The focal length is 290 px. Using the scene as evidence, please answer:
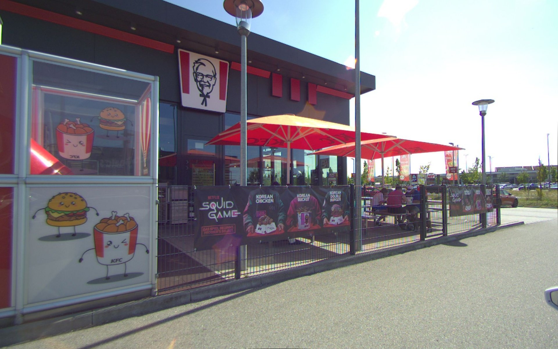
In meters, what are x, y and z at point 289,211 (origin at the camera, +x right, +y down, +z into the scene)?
(0.13, 0.54, 4.56)

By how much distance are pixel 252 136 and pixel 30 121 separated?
5950 millimetres

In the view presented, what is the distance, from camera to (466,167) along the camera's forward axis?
62.6 metres

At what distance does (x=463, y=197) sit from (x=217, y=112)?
8.73 metres

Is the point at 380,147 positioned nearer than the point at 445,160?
Yes

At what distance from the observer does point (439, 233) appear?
744 centimetres

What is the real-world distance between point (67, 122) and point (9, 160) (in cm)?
136

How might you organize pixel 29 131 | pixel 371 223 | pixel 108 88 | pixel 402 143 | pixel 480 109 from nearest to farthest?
1. pixel 108 88
2. pixel 29 131
3. pixel 371 223
4. pixel 480 109
5. pixel 402 143

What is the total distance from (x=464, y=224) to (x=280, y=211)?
7574 millimetres

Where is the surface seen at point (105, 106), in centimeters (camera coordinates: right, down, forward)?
(-254, -98, 415)

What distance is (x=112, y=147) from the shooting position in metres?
3.44

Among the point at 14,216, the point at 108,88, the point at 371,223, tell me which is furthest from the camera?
the point at 371,223

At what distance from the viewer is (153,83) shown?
3389mm

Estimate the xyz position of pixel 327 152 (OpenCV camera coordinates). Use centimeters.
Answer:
(189, -94, 1169)

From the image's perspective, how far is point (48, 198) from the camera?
2.90 meters

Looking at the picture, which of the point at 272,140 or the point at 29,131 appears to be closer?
the point at 29,131

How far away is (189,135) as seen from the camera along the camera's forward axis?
10.5 m

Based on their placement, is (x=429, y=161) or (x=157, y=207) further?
(x=429, y=161)

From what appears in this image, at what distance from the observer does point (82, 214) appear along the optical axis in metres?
3.05

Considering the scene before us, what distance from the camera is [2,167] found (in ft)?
8.84

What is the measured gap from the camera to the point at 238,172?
14.3 feet

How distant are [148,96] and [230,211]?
5.62 feet

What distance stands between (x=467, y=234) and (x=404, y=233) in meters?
1.87
